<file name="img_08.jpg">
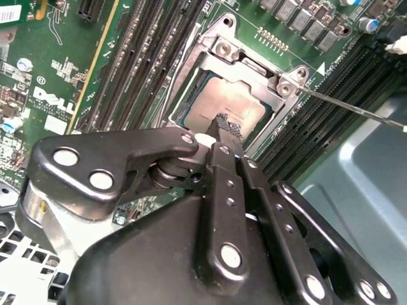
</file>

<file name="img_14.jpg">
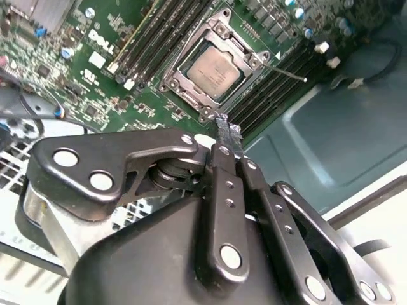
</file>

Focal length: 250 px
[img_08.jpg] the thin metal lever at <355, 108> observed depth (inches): 4.6
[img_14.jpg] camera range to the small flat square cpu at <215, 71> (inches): 9.9
